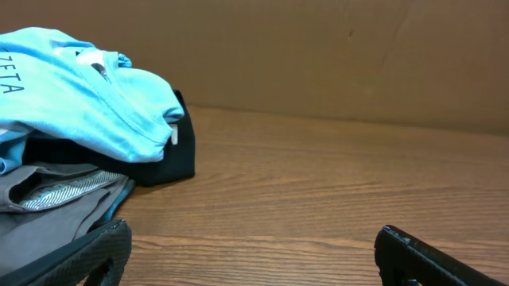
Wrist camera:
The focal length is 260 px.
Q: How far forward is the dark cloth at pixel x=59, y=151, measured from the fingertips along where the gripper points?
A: 16.7 centimetres
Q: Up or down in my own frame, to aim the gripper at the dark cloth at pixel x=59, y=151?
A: Down
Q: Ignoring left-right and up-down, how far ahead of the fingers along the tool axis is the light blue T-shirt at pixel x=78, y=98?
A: 18.6 centimetres
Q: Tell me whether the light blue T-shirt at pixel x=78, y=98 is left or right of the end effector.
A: Left
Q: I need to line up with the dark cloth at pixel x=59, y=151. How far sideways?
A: Left: 20.7 centimetres
